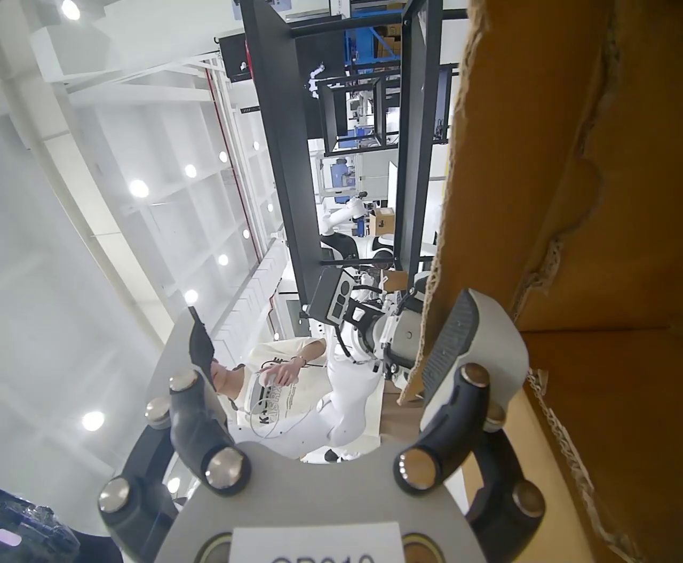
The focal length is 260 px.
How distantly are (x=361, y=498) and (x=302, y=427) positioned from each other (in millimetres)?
630

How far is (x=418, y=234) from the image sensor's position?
0.627 metres

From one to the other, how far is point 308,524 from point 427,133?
60.0 centimetres

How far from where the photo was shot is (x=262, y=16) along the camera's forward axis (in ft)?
1.580

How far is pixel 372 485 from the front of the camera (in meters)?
0.056

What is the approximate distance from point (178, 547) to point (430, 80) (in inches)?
24.66

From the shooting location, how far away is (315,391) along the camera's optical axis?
91.9 cm

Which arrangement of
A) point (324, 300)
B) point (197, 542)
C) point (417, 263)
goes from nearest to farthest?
point (197, 542), point (324, 300), point (417, 263)

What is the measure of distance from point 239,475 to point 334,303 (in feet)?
0.819

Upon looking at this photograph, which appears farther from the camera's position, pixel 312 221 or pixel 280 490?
pixel 312 221

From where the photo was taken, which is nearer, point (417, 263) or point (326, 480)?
point (326, 480)

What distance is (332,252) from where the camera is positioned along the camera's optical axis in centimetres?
161.8

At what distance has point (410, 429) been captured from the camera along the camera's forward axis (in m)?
0.814

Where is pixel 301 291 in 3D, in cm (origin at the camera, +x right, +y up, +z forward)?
(-10.2, -3.8, 77.8)

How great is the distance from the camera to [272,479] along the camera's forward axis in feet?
0.188

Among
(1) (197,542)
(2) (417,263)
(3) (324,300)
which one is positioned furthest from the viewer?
(2) (417,263)

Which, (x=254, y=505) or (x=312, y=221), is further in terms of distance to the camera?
(x=312, y=221)

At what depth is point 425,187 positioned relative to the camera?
56.2cm

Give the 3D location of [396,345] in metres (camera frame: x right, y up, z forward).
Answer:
(0.072, -0.078, 0.303)

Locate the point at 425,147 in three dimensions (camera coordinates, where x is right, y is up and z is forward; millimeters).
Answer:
(187, 274, 518)

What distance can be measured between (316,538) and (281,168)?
64.7 cm

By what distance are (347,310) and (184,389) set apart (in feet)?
0.900

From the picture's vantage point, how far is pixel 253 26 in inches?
18.07
